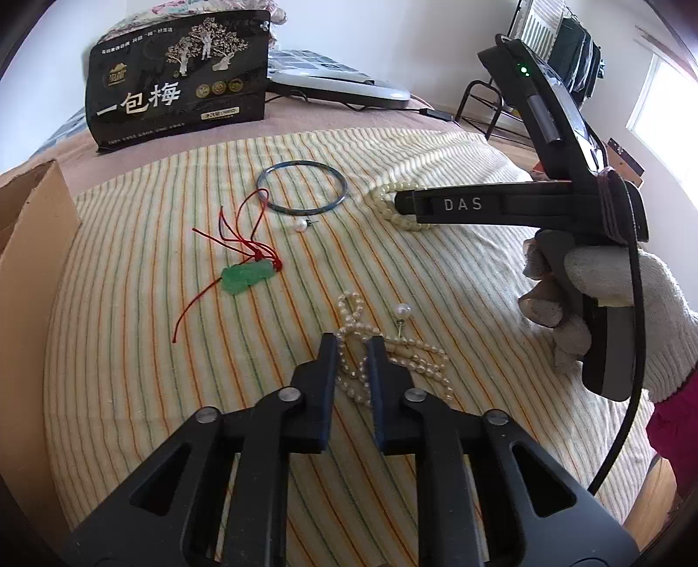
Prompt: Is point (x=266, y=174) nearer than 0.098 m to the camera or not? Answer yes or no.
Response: No

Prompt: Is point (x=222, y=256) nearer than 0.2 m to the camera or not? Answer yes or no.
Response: Yes

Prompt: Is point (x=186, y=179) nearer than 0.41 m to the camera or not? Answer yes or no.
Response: Yes

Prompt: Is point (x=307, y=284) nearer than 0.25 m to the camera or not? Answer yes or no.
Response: Yes

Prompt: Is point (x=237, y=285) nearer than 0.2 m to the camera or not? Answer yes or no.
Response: Yes

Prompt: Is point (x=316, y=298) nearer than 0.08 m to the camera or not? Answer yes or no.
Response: No

